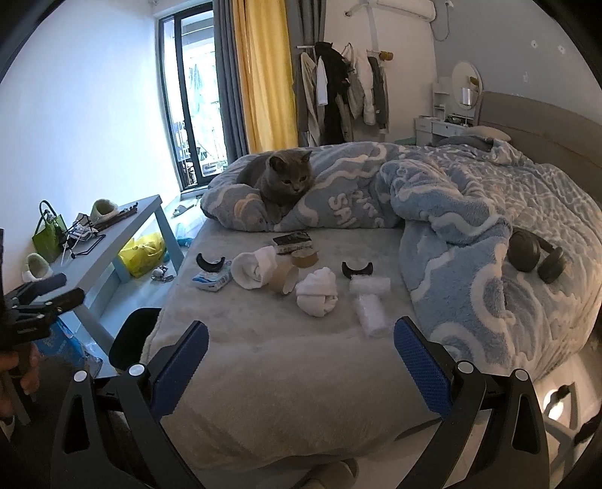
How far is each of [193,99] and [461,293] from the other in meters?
2.683

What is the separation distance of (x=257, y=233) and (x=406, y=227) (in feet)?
1.089

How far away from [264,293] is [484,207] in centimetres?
35.7

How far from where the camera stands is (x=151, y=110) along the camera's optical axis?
1.548 meters

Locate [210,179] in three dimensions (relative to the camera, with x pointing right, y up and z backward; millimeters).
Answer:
(-1022, 849, -2412)

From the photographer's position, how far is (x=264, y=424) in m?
0.189

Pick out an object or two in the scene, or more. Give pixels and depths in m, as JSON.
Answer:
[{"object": "grey bed cover", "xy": [263, 357], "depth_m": 0.254}, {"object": "blue quilt", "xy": [451, 225], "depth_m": 0.280}, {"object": "knotted white cloth", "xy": [316, 294], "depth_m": 0.288}, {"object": "cardboard tape roll", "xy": [282, 278], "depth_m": 0.324}, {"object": "tissue pack", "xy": [212, 279], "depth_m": 0.361}, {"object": "grey cat", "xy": [281, 183], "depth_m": 0.488}]

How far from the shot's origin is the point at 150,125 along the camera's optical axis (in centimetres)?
156.7

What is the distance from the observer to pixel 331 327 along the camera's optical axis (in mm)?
291

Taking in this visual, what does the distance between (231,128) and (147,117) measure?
0.843 meters

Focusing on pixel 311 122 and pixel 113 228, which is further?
pixel 311 122

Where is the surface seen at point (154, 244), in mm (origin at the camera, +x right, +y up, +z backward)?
(-926, 61, -1260)

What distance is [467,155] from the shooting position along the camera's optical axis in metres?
1.026

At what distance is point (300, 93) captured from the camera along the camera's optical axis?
5.067 ft

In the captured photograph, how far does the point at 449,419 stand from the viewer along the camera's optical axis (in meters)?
0.042

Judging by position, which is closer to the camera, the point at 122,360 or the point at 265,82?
the point at 122,360

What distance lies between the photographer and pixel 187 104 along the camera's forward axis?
1.844m

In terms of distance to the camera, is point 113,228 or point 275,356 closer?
point 275,356
